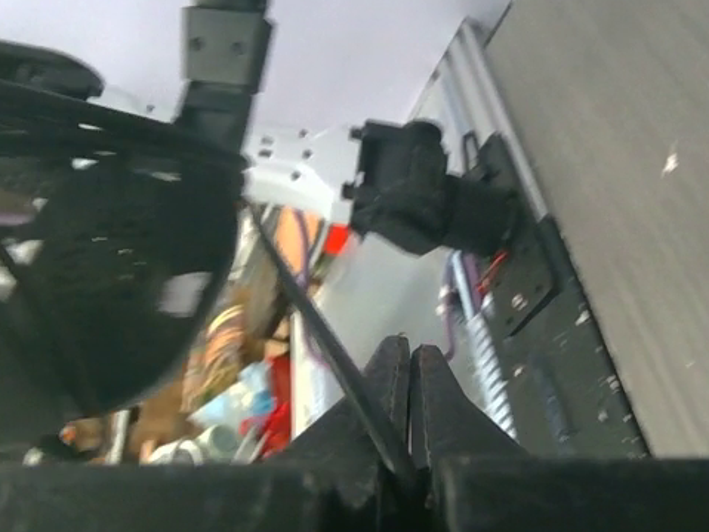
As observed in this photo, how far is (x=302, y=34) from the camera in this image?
2.437ft

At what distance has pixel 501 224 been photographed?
51.4cm

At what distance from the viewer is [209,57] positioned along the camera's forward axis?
0.753 feet

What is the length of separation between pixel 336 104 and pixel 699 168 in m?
0.52

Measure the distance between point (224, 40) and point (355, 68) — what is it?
1.887 ft

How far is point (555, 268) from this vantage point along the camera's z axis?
1.539 ft

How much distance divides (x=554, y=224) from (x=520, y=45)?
0.706ft

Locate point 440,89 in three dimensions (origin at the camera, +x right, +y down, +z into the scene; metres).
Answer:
(0.104, -0.208, 0.755)

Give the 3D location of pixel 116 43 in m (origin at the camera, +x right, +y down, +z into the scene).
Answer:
(-0.257, -0.242, 0.732)

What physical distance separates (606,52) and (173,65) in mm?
487

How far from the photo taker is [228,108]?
0.763ft

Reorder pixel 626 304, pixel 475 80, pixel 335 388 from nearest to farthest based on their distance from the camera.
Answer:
pixel 626 304 → pixel 475 80 → pixel 335 388

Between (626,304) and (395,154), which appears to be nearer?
(626,304)

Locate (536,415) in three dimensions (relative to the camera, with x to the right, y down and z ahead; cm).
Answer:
(13.2, 10.8, 44.8)

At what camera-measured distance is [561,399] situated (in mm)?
432

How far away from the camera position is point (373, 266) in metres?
0.83

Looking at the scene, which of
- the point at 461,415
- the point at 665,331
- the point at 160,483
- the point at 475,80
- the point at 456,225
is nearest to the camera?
the point at 160,483

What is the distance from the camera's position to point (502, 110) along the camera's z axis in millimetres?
605

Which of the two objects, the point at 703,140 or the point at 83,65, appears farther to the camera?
the point at 83,65

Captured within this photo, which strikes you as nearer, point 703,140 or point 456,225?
point 703,140

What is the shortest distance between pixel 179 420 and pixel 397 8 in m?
3.53

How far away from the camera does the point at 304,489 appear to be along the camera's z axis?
0.04 meters
